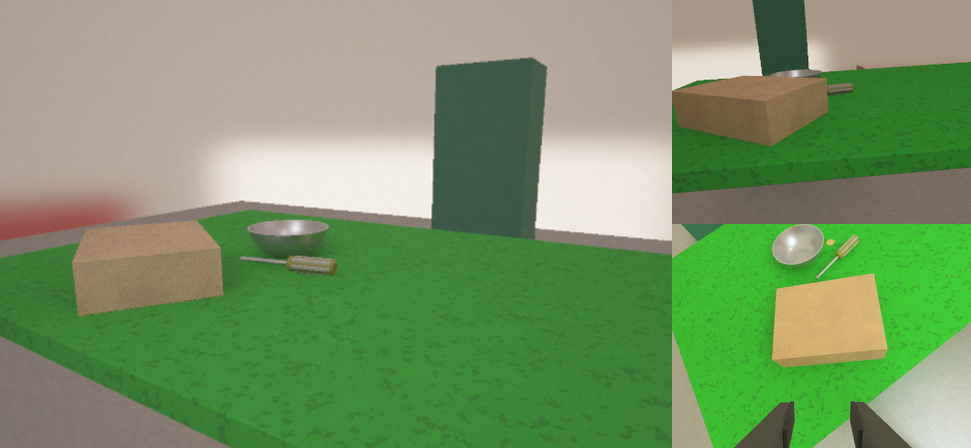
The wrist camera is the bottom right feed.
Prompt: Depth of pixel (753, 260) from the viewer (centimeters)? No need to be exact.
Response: The depth is 58 cm.

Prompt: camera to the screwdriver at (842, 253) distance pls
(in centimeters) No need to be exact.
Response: Roughly 50 cm from the viewpoint.

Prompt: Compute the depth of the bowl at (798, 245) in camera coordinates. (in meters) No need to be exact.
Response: The depth is 0.56 m.

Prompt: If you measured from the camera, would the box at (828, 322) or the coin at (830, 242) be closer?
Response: The nearer one is the box.

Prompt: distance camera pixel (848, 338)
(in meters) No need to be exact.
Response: Pixel (848, 338) sits about 0.36 m away.

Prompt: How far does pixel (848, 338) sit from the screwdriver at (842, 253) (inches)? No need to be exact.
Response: roughly 10 in

